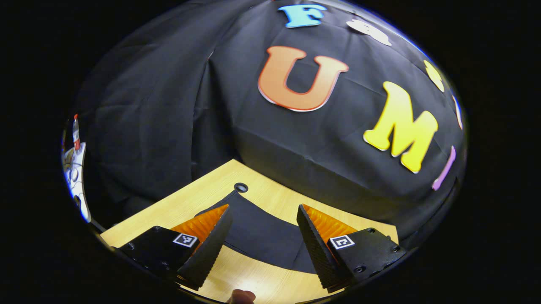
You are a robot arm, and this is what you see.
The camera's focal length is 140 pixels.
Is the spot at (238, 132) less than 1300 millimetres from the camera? Yes.
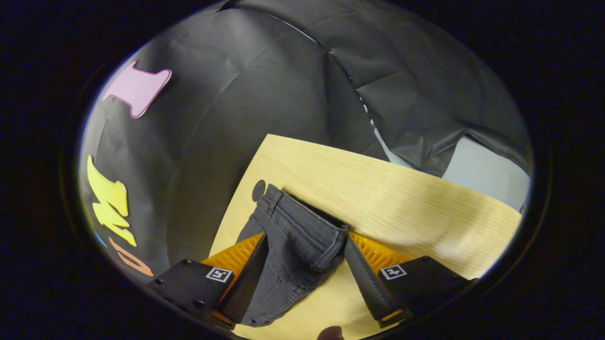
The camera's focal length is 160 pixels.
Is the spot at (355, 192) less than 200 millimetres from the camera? Yes.
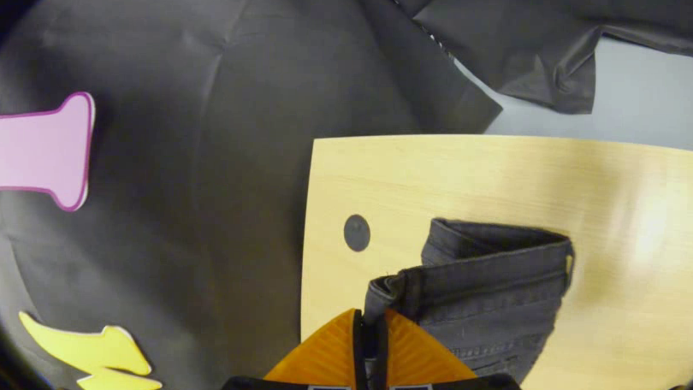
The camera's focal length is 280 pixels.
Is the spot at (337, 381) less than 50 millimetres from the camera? No.
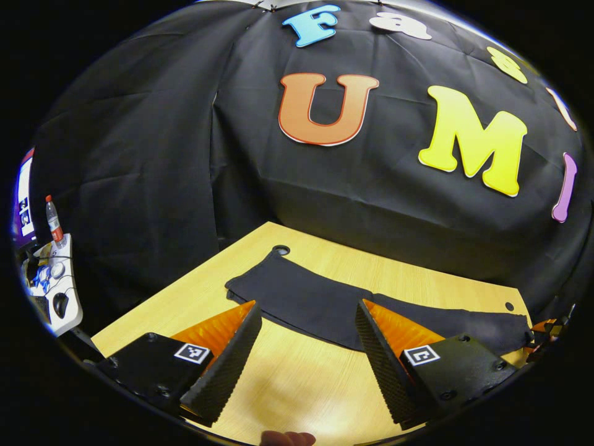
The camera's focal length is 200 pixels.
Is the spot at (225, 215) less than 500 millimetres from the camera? No.
